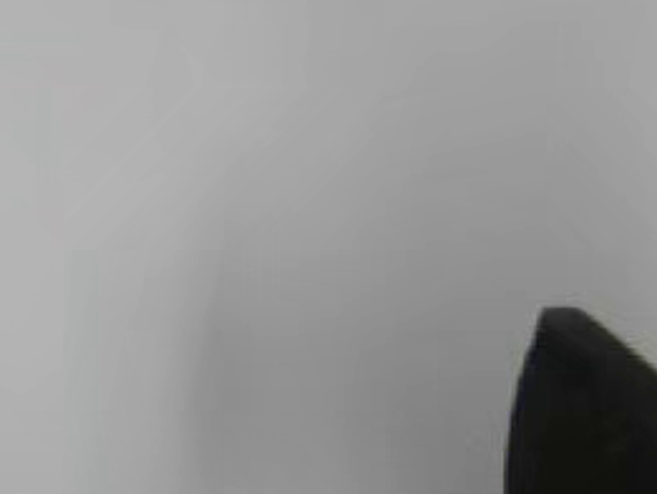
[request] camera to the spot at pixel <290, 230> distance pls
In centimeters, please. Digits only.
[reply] 29.2
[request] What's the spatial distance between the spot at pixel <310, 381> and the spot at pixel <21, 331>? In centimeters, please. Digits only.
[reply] 6.9
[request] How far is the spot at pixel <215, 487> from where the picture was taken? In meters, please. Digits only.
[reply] 0.296
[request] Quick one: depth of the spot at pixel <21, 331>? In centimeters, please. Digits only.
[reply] 28.2
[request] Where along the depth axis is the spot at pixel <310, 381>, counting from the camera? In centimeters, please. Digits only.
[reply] 29.7
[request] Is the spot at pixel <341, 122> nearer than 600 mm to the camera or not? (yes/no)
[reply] yes
